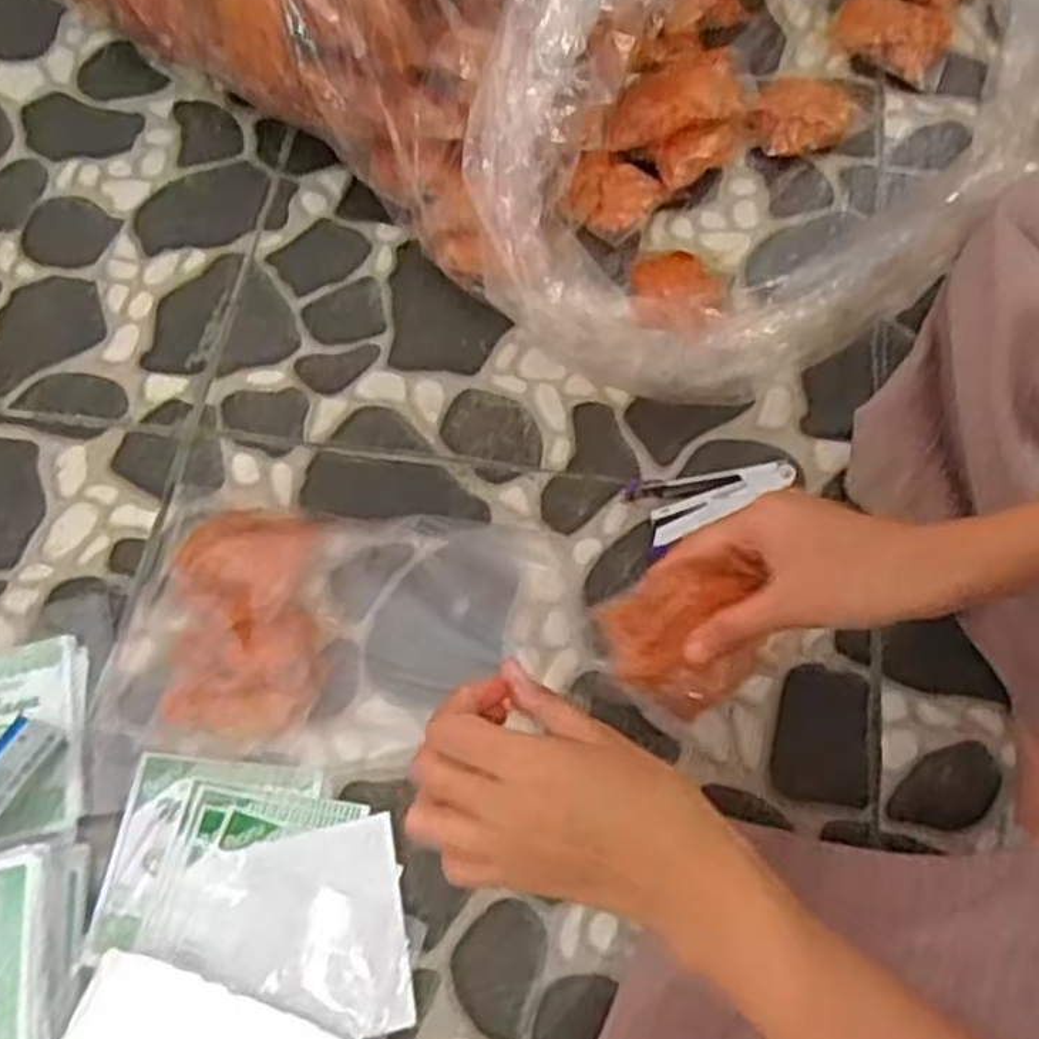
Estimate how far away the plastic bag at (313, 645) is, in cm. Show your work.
Opposite edges: (116, 642), (584, 666)
True size ≈ 24.2 cm
Size in the image = √((584 − 116)² + (666 − 642)²) = 469 px
Focal length ≈ 970 px
Depth = focal length × true size / size in the image = 970 × 24.2 / 469 = 50.1 cm
